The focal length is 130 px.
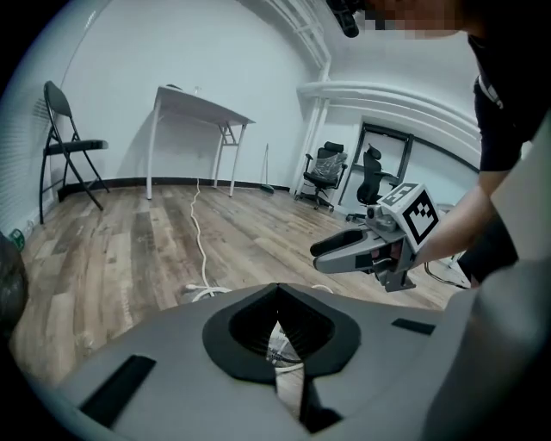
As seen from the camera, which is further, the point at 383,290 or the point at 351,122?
the point at 351,122

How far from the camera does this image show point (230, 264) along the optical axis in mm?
452

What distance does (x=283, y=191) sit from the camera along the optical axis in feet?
8.920

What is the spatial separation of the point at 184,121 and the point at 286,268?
164.5 centimetres

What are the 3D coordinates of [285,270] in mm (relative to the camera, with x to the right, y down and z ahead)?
(33, 206, 506)

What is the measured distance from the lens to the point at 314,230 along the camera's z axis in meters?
1.039

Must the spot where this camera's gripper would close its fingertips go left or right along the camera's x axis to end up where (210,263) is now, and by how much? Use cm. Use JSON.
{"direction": "left", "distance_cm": 25.0}

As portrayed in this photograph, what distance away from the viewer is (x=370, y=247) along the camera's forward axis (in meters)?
0.149

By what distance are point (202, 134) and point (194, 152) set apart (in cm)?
23.0

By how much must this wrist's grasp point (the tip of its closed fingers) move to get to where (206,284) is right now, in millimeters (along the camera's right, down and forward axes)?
(-220, 139, 227)

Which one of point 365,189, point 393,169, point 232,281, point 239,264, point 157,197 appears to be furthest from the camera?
point 393,169

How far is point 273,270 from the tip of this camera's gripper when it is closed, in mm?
410

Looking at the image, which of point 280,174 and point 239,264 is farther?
point 280,174

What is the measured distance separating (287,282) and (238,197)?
1117mm

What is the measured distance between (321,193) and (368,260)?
8.153 ft

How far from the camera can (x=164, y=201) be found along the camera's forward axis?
0.776 meters

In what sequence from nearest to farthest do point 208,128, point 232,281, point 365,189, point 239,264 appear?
point 232,281 < point 239,264 < point 208,128 < point 365,189

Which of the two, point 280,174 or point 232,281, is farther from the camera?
point 280,174

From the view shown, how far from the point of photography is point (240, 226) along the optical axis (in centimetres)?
75.9

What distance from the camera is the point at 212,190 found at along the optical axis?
1.372m

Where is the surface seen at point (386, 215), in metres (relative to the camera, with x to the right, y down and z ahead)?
(0.171, -0.007, 0.170)

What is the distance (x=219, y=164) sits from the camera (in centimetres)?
141.8

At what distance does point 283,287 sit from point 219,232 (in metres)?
0.613

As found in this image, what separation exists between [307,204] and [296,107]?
1.965 metres

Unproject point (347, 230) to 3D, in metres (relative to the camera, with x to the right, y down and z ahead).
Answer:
(0.130, 0.019, 0.224)

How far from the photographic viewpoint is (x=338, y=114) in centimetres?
197.3

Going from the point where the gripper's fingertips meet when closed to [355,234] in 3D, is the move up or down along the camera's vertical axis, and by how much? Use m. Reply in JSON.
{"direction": "up", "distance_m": 0.026}
